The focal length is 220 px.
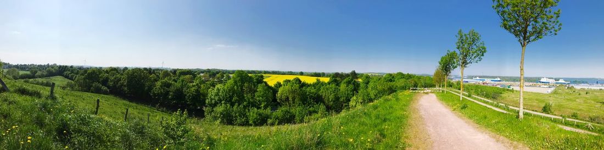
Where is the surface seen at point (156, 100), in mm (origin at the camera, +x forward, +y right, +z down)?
(59875, -38881, 6883)

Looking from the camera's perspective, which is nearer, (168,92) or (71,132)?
(71,132)

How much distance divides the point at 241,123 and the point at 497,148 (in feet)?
118

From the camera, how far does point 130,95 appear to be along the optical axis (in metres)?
60.8

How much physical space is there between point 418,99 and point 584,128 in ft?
35.1

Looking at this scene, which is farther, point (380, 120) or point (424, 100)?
point (424, 100)

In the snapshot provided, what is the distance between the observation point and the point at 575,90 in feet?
247

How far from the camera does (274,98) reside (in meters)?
57.1

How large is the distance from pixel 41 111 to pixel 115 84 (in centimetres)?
6673

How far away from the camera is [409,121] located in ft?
37.0

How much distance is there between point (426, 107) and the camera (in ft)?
55.2

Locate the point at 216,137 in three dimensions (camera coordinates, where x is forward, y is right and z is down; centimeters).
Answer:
(1012, -385, 282)

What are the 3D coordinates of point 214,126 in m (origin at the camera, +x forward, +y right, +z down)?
(32.81, -12.80, 7.46)

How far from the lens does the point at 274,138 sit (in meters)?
7.09

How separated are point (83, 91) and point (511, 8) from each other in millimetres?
79631

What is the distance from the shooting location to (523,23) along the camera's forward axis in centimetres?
1223

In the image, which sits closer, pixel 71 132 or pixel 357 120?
pixel 71 132

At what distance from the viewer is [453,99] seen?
72.4ft

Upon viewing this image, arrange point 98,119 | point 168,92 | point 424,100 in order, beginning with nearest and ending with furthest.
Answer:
point 98,119, point 424,100, point 168,92

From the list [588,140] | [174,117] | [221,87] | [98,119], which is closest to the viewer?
[588,140]

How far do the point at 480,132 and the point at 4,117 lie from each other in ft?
55.6

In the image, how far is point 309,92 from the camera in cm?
5228

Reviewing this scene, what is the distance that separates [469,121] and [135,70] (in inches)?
2971
